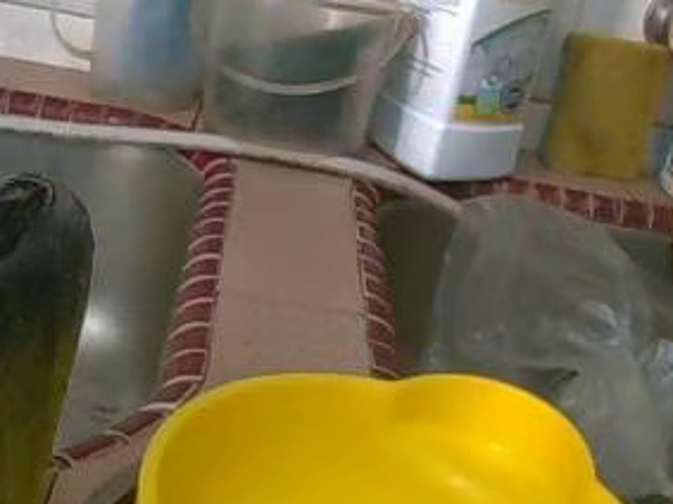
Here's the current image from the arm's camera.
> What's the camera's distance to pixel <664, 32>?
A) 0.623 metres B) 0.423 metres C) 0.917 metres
A)
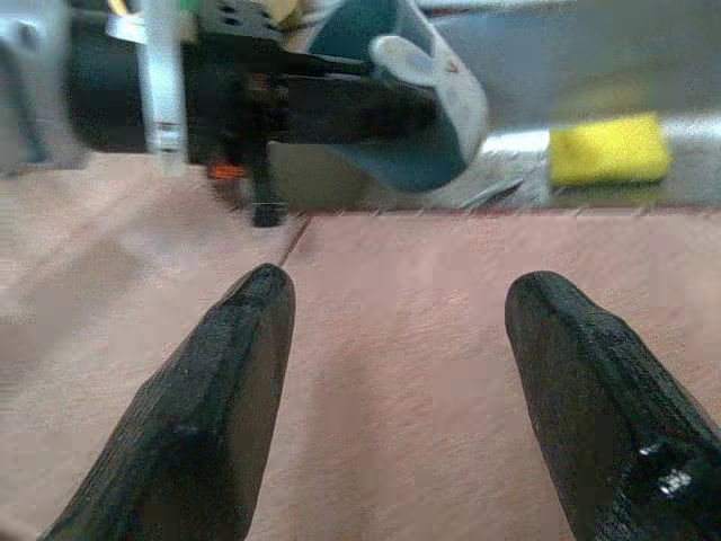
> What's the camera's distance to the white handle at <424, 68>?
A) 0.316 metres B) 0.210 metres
B)
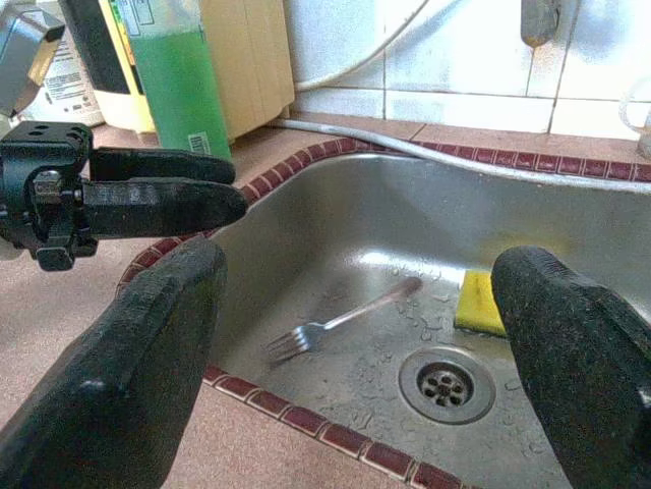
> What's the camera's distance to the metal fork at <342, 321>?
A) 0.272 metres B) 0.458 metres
B)
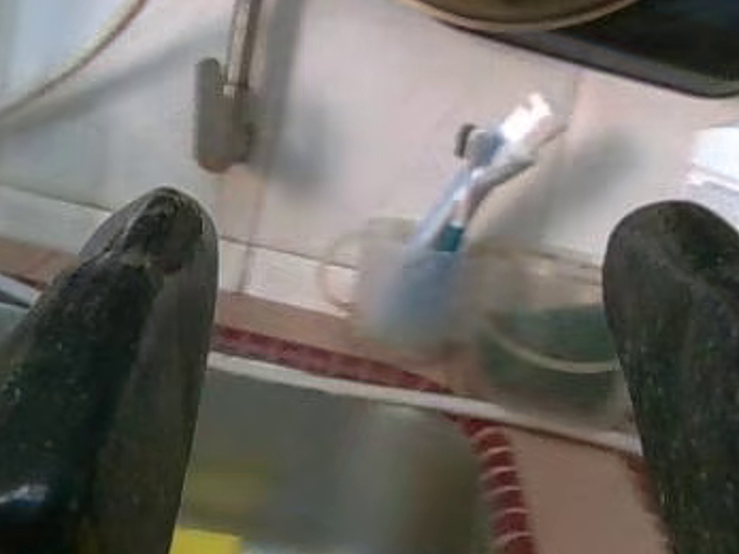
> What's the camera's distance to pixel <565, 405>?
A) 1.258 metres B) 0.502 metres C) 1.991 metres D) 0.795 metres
B)
